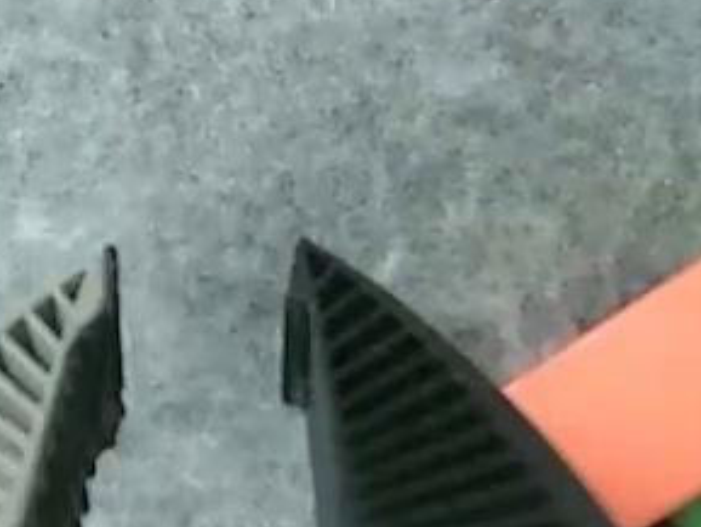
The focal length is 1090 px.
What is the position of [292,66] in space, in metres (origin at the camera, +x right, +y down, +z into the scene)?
(-0.009, -0.030, 0.167)

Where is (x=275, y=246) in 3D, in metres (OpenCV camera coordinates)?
(-0.011, -0.003, 0.166)

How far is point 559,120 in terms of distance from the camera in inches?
6.76

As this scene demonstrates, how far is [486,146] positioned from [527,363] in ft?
0.108

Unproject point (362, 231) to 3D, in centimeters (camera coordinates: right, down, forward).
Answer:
(0.2, -0.5, 16.7)

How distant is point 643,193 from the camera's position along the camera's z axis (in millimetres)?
173

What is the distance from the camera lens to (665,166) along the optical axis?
0.174 meters

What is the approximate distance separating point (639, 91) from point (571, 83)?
0.011 m

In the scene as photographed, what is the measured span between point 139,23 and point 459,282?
63mm

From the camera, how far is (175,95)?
16.5 cm

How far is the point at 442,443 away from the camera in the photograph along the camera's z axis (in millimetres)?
104

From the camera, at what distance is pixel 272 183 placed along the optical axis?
16.6 cm

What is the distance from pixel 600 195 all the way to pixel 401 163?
0.101ft

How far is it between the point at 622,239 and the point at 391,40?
0.046m

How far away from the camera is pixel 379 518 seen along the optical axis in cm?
9.6

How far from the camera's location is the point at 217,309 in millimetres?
165

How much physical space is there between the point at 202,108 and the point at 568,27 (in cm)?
5.8

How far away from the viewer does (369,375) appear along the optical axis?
115 millimetres
